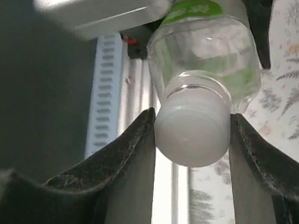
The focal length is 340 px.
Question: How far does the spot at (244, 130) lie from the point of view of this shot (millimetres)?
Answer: 115mm

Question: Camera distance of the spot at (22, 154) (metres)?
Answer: 0.479m

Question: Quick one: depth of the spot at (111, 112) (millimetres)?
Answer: 451mm

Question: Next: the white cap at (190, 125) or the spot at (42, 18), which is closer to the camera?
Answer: The white cap at (190, 125)

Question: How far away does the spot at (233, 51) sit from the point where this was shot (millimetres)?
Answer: 172mm

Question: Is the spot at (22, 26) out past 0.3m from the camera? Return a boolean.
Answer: True

